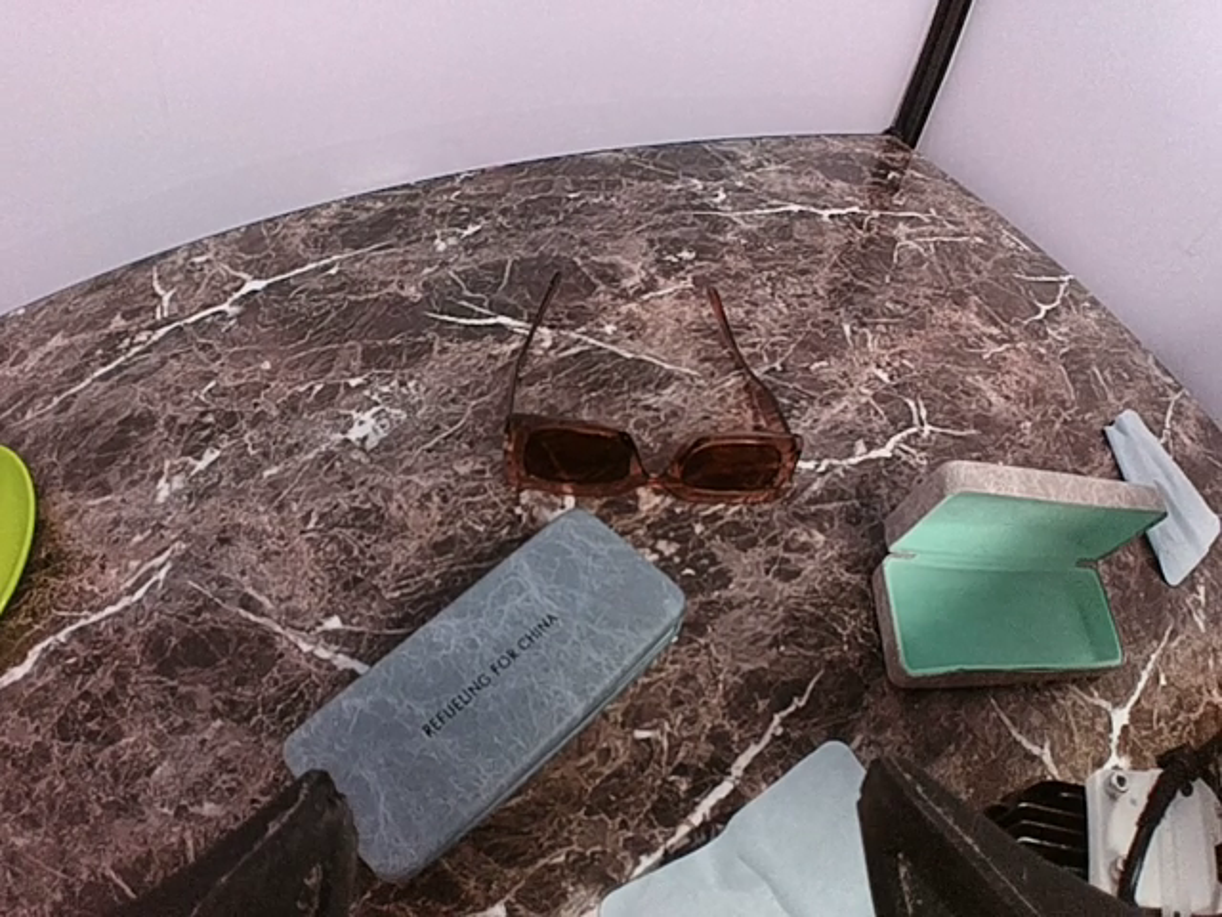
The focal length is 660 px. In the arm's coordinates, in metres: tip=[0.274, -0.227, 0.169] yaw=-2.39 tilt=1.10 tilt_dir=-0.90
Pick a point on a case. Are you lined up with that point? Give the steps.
Case: pixel (990, 597)
Going straight down, the gripper lands at: (549, 868)
Offset right in the picture: about 0.232 m
Offset up in the picture: about 0.117 m
Picture right, in the arm's axes = (cos(yaw), sin(yaw)) = (cos(-2.39), sin(-2.39)) = (-0.731, -0.683)
Picture up, in the arm's axes = (-sin(yaw), cos(yaw)) = (0.683, -0.731)
Move = offset right * picture right + offset up * picture up = 0.232 * (-0.731, -0.683) + 0.117 * (0.683, -0.731) = (-0.090, -0.244) m
Goal = tip + move = (0.274, -0.227) + (-0.090, -0.244) = (0.184, -0.471) m
Distance to move = sqrt((-0.090)^2 + (-0.244)^2) = 0.260 m
Lined up (within 0.02 m)? 0.260 >= 0.02, so no
